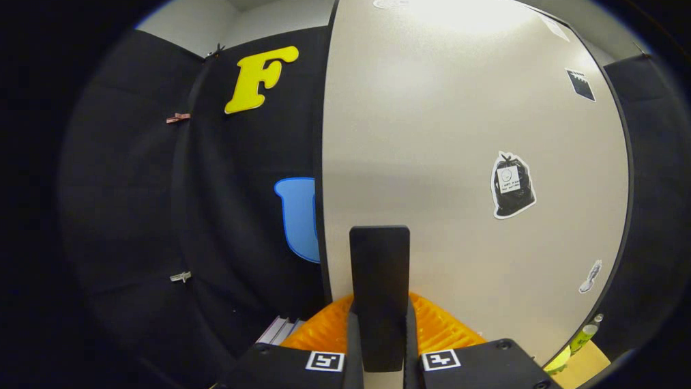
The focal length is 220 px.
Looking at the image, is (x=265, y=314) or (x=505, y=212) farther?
(x=265, y=314)

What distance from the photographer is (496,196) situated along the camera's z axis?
136 millimetres

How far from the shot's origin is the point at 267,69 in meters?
0.68

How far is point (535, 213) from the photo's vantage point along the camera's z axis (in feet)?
0.43

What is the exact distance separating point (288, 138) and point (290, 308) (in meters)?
0.70

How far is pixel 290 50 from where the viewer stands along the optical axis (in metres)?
0.66

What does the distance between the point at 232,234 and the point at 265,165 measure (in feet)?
1.02

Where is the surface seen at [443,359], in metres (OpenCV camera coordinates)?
(0.033, 0.071, 0.055)

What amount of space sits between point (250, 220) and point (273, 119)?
0.40 m

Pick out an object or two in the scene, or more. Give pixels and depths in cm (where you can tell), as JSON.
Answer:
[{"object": "yellow-green bottle", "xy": [582, 340]}, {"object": "black upright handle", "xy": [380, 256], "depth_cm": 11.3}, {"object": "white cabinet door", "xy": [460, 116]}, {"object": "pale metal rail", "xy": [280, 329]}]

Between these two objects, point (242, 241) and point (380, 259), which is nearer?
point (380, 259)

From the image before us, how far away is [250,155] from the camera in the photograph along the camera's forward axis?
71.9cm

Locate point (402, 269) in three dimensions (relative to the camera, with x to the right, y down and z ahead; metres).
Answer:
(0.030, 0.047, 0.112)

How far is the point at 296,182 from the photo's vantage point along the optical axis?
68.6 centimetres

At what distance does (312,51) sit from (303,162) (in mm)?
478

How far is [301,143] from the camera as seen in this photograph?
68.9cm

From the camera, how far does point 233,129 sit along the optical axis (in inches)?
28.30
